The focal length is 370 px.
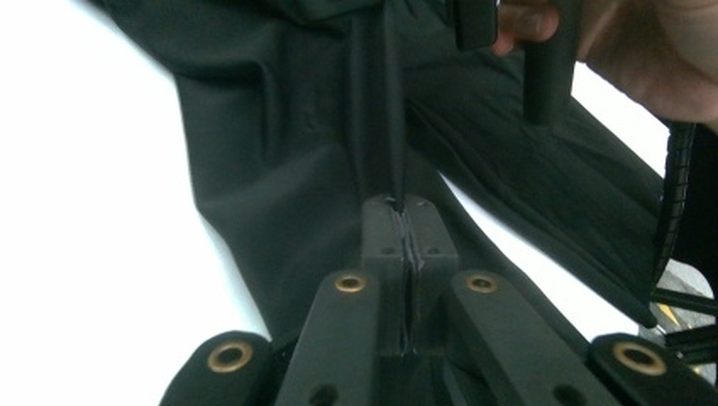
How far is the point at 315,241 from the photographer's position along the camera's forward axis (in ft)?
0.484

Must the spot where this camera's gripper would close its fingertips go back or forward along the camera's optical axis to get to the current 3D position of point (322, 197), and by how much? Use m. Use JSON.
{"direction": "forward", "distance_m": 0.050}

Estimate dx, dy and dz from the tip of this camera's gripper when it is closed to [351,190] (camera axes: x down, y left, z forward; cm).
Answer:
(-1.3, 1.3, 5.8)

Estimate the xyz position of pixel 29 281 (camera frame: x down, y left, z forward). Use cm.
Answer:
(2.4, 10.1, 11.1)

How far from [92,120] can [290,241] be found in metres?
0.093

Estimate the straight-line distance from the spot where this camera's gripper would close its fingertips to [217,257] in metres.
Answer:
0.066

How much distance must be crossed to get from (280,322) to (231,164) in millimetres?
74

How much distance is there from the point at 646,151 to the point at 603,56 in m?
0.191

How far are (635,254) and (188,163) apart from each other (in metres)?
0.268

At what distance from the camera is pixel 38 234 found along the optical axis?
0.118 metres

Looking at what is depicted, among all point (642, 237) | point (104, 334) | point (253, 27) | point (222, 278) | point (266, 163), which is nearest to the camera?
point (104, 334)

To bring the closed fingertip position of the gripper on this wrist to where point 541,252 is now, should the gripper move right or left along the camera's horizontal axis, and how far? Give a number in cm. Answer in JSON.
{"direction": "right", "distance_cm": 9.4}

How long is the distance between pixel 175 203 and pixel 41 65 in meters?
0.081

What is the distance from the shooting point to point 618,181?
0.267 meters

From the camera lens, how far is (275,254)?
134 millimetres

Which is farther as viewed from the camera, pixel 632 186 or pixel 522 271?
pixel 632 186

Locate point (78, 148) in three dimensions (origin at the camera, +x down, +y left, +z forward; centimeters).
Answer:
(-2.1, 10.6, 13.7)

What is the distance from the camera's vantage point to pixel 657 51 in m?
0.169

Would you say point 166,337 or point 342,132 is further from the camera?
point 342,132

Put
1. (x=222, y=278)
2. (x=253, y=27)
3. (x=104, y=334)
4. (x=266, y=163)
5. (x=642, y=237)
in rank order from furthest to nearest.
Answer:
(x=642, y=237) > (x=253, y=27) > (x=266, y=163) > (x=222, y=278) > (x=104, y=334)

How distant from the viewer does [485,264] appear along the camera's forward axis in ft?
0.611

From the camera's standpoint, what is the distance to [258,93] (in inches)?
7.19

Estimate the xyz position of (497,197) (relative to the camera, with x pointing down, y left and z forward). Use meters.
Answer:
(-0.004, -0.081, 0.215)

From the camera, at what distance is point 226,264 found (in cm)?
13.0

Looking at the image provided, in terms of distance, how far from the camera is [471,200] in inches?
8.32

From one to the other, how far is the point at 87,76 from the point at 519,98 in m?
0.271

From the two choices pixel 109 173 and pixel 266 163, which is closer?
pixel 109 173
